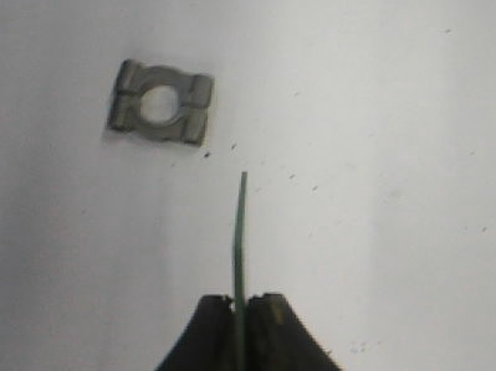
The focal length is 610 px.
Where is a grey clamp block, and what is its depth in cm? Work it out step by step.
Position in the image: (137, 77)
Endpoints: (114, 94), (205, 111)
Size in the image = √((205 - 114)² + (111 - 94)²) = 93 px
Physical size ≈ 5.1 cm
Depth = focal length · physical size / size in the image = 610 · 5.1 / 93 = 33.5 cm
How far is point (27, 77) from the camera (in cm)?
34.7
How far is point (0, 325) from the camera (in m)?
0.31
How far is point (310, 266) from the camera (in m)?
0.32
